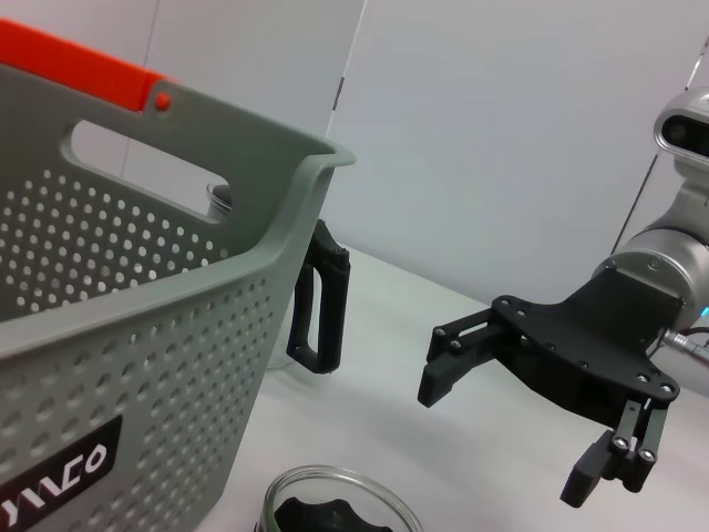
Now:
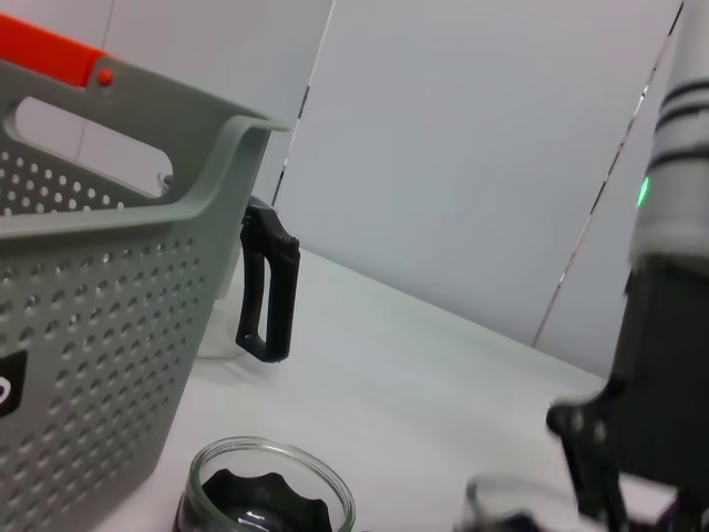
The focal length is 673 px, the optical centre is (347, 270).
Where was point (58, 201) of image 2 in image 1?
[117, 224]
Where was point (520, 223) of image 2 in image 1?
[560, 214]
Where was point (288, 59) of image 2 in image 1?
[323, 52]
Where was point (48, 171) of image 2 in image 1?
[106, 195]
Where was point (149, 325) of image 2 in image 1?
[225, 366]
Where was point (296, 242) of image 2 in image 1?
[346, 253]
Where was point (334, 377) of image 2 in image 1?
[382, 383]
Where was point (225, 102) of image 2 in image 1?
[285, 128]
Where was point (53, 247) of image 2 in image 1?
[148, 315]
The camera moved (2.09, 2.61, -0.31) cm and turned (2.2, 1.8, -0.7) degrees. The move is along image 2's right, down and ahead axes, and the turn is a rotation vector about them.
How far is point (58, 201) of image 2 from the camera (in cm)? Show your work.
In image 1: (117, 224)
Lens distortion: small
Corrected for the turn = (117, 224) rotated by (-2.2, -1.8, 0.7) degrees = (94, 247)
Shift in y = 247 - 201 = 46 px
Pixels from centre = 247 - 270 = -23 px
Depth = (focal length * move down - pixels from centre * move ahead) / shift = (673 * 2.61 - (-23) * (-0.31)) / 46 = (1756.53 - 7.13) / 46 = 1749.4 / 46 = 38.0 cm
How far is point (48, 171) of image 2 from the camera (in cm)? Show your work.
In image 1: (106, 195)
Lens distortion: small
Corrected for the turn = (106, 195) rotated by (-2.2, -1.8, 0.7) degrees = (84, 217)
Shift in y = 217 - 171 = 46 px
Pixels from centre = 217 - 270 = -53 px
Depth = (focal length * move down - pixels from centre * move ahead) / shift = (673 * 2.61 - (-53) * (-0.31)) / 46 = (1756.53 - 16.43) / 46 = 1740.1 / 46 = 37.8 cm
